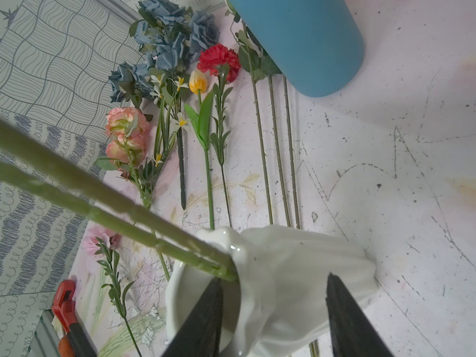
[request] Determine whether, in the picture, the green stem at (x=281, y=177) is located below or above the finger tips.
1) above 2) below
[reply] 1)
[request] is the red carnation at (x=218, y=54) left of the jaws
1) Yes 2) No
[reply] 1)
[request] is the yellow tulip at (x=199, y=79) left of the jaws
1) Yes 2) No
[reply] 1)
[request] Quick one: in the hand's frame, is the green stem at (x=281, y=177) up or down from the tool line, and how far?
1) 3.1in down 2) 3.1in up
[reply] 1)
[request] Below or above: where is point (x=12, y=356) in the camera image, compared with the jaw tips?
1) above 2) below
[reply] 2)
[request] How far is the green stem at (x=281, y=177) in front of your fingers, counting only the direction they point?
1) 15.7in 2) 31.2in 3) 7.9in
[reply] 3)
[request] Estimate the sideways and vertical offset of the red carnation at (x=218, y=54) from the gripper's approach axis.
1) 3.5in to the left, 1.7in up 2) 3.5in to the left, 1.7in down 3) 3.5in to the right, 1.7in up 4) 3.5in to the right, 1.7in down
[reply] 1)
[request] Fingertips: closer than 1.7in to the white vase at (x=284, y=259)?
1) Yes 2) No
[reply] 1)
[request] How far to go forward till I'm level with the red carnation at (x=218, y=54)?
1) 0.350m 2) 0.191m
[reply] 1)
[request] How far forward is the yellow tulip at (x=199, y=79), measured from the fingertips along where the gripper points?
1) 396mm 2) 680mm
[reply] 1)
